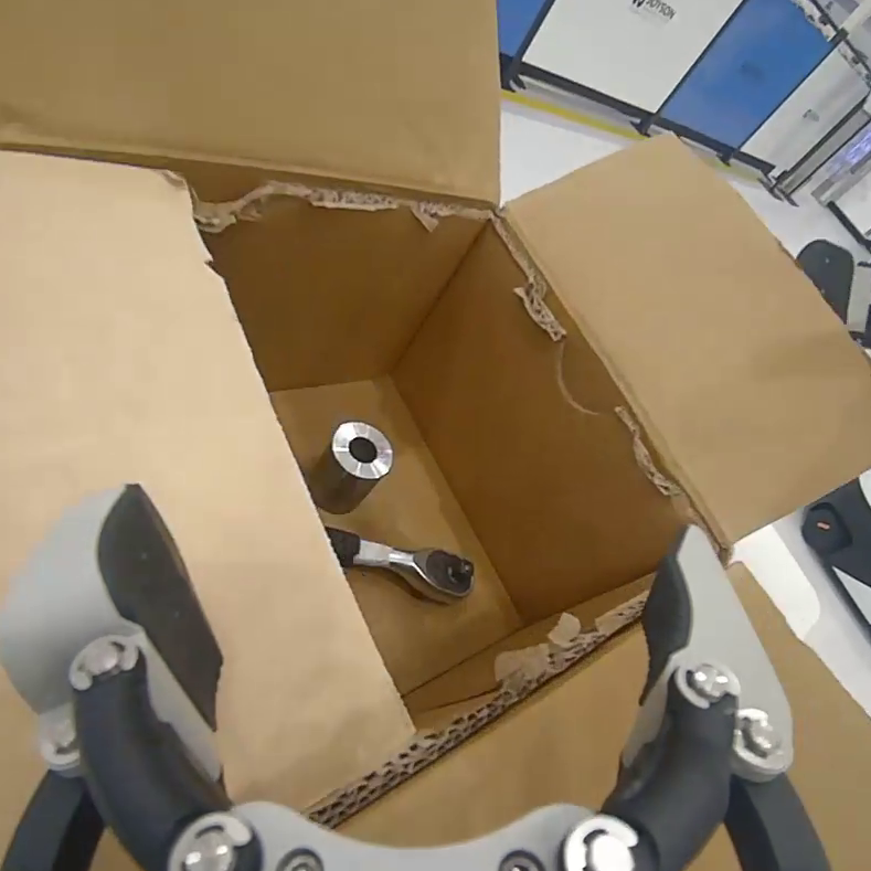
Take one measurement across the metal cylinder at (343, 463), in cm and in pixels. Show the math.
Physical size ≈ 3.8 cm
Opposite edges: (327, 447), (371, 490)
Size in the image = √((371 - 327)² + (490 - 447)²) = 62 px
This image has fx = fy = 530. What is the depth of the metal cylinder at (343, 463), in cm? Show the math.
Distance = focal length · physical size / size in the image = 530 · 3.8 / 62 = 32.5 cm
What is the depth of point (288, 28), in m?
0.216
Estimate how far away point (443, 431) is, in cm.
39.1
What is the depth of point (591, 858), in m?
0.056
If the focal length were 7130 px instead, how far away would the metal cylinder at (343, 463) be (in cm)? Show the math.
Distance = focal length · physical size / size in the image = 7130 · 3.8 / 62 = 437.0 cm
